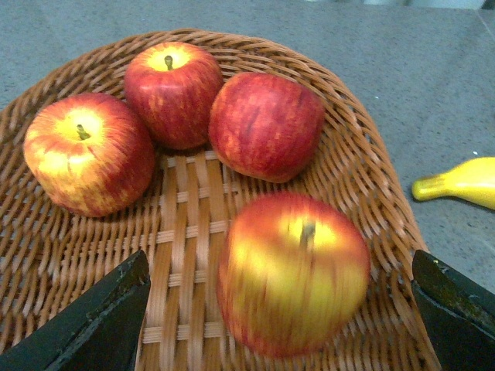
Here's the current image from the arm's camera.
Shift needed to aim at the apple at (x=88, y=148), excluding any forward motion?
A: 9 cm left, then 1 cm up
B: 9 cm right, then 1 cm up
A
lateral delta fingertips to the wicker basket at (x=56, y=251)
A: 13 cm right
B: 13 cm left
B
Would you say the banana is left or right of the gripper?
A: left
B: right
B
what's the forward distance to the wicker basket from the fingertips along the tool axis
A: 7 cm
B: 16 cm
C: 11 cm
A
How far does the arm still need to advance before the fingertips are even with the apple at (x=88, y=148)?
A: 13 cm
B: 8 cm
B
How far does the TCP still need to travel forward to reach the level of the banana?
A: 6 cm
B: 3 cm
C: 12 cm
D: 2 cm
C
